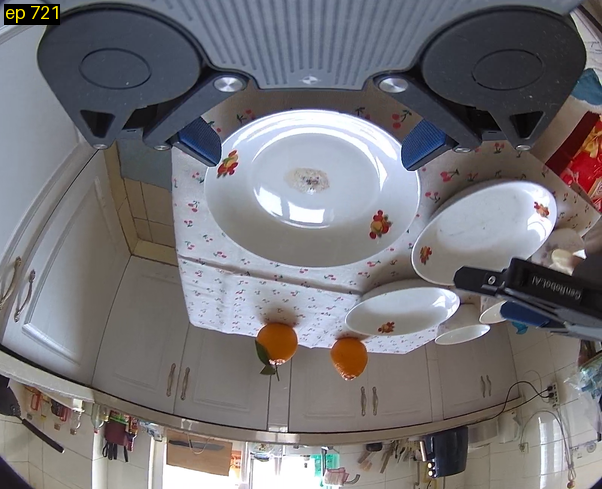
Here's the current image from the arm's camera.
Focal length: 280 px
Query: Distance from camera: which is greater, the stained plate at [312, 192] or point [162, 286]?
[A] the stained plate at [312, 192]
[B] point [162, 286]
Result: B
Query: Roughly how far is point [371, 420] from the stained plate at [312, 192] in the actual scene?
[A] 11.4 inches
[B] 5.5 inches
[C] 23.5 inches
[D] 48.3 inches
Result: D
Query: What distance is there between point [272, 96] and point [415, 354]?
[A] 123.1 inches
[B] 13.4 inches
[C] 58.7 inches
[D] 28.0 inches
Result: C
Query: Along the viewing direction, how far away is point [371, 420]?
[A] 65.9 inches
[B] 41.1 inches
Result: B
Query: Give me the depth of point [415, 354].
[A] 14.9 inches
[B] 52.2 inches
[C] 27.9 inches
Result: B
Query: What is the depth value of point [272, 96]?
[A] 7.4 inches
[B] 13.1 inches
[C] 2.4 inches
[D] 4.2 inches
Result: A
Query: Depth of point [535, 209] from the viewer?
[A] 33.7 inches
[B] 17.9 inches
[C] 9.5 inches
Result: C
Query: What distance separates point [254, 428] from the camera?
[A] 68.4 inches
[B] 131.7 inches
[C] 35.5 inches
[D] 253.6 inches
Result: C
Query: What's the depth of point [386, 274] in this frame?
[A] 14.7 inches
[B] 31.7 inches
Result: A
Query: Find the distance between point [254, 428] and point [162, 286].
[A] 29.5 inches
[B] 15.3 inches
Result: A
